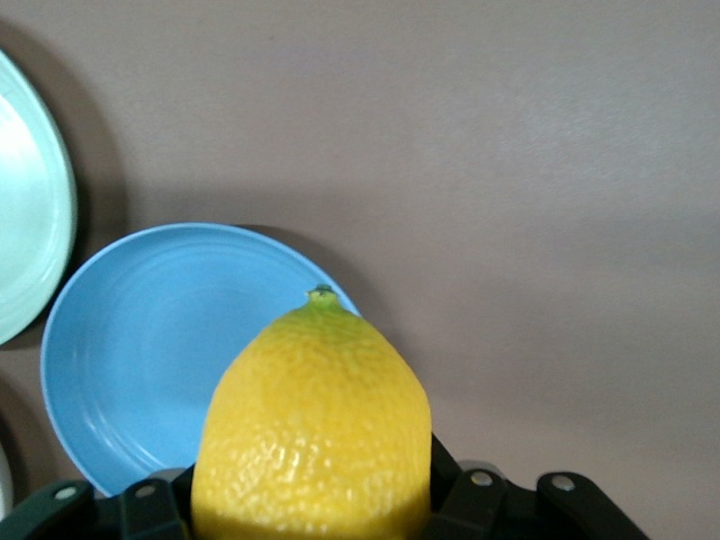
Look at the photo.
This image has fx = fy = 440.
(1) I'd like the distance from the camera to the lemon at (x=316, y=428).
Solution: The lemon at (x=316, y=428) has a depth from the camera of 9.8 centimetres.
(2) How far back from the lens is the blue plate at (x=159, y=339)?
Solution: The blue plate at (x=159, y=339) has a depth from the camera of 25.6 centimetres.
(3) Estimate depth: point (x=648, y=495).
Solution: The camera's distance to point (x=648, y=495) comes out to 27.9 centimetres.
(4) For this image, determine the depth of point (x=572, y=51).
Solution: The picture puts point (x=572, y=51) at a depth of 22.4 centimetres.
